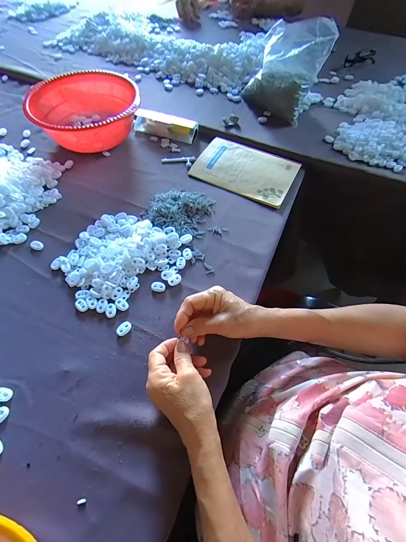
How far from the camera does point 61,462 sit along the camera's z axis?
0.301m

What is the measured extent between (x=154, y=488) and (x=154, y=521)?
28mm

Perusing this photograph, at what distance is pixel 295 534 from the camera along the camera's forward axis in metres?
0.229

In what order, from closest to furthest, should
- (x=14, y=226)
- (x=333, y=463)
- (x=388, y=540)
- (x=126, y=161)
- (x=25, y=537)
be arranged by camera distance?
(x=388, y=540) < (x=333, y=463) < (x=25, y=537) < (x=14, y=226) < (x=126, y=161)

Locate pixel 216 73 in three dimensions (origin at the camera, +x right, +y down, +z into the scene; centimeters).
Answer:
(4.0, -57.3, 75.7)

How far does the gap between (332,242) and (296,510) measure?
68.6cm

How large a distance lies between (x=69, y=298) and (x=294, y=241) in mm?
659

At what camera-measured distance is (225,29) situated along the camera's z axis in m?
1.082

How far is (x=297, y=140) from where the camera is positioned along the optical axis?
2.033 ft

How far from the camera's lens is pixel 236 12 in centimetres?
103.5

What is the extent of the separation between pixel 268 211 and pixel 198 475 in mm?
433

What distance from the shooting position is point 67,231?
480 mm

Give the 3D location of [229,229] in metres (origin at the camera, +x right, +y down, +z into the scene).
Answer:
(0.050, -0.077, 0.488)

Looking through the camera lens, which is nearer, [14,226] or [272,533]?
[272,533]

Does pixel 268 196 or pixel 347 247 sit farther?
pixel 347 247

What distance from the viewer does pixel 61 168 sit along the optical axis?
570 millimetres

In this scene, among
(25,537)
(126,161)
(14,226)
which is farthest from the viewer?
(126,161)

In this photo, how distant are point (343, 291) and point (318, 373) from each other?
2.416 ft

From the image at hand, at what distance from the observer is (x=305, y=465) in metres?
0.239

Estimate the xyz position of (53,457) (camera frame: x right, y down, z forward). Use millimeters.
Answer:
(-174, 217, 304)

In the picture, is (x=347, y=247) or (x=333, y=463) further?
(x=347, y=247)

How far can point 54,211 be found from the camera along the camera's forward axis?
509 mm

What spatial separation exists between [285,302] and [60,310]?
835mm
